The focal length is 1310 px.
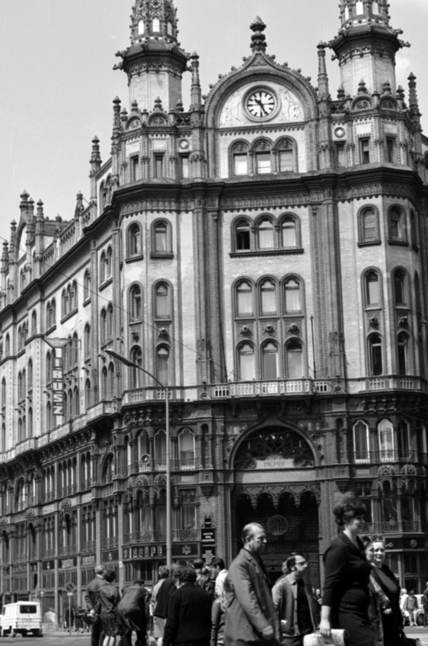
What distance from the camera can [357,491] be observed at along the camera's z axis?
6205 cm

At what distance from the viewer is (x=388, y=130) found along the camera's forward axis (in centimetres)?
6683

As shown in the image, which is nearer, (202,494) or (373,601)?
(373,601)

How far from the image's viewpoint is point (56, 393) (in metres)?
78.1

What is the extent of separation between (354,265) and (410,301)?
10.7ft

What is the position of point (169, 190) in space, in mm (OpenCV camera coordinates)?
(-2265, -6698, 66514)

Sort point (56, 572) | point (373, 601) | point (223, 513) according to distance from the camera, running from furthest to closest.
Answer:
point (56, 572) → point (223, 513) → point (373, 601)

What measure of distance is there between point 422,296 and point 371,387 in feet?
21.5

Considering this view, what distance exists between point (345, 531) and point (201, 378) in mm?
51778

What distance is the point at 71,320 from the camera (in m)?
77.9

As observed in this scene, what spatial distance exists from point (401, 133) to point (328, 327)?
435 inches

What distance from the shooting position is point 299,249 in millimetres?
65557

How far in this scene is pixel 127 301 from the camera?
6626 cm

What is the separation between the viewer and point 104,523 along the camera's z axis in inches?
2714

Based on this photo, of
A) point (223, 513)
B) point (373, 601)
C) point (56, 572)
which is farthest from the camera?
point (56, 572)

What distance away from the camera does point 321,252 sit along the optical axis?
65120 mm

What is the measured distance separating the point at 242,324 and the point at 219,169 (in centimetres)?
834

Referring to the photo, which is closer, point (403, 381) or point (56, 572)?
point (403, 381)

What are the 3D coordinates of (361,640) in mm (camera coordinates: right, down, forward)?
(1323, 2842, 11706)

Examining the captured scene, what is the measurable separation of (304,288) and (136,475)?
40.7ft

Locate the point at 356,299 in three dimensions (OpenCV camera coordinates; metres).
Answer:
(7.01, -1.16, 64.35)

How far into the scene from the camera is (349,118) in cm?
6695
